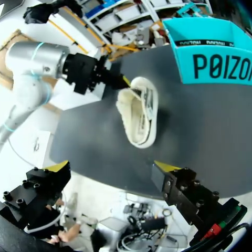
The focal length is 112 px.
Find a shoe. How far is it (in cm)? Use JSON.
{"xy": [139, 118], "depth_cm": 34.2}
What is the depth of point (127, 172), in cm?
32.9
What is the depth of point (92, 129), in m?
0.496
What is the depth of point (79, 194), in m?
1.273
